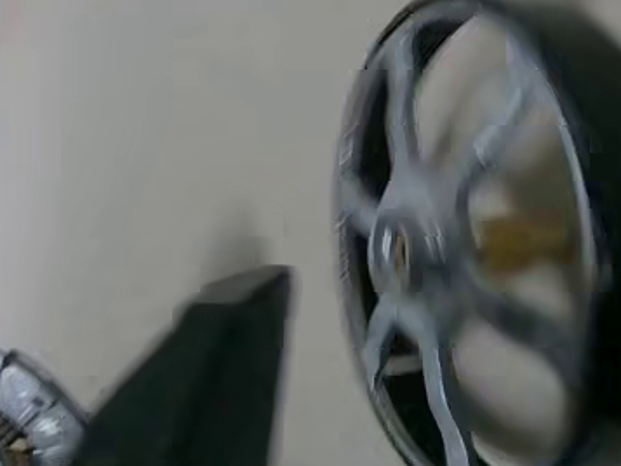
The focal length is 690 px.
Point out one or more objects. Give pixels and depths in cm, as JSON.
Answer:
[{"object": "rotor", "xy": [508, 244], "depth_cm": 10.5}]

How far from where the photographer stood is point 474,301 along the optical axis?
102mm

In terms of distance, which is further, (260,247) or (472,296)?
(260,247)

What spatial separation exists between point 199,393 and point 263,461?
28mm

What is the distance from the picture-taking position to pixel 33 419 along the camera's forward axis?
7.62 inches

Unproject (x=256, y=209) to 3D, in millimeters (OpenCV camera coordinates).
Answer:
(-16, -7, 220)

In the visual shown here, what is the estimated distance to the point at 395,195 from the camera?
113mm

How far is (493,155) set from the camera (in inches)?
4.09

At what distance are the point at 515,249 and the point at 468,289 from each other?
10 mm

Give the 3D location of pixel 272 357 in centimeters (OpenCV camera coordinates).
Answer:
(-0.5, 1.8, 10.1)

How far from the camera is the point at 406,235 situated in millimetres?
110

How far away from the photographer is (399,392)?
0.419ft

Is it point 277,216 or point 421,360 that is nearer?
point 421,360

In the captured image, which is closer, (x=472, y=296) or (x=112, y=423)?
(x=112, y=423)

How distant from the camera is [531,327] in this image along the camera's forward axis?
8.8 cm

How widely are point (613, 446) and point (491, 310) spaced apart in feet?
0.079

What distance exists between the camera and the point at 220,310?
83 millimetres
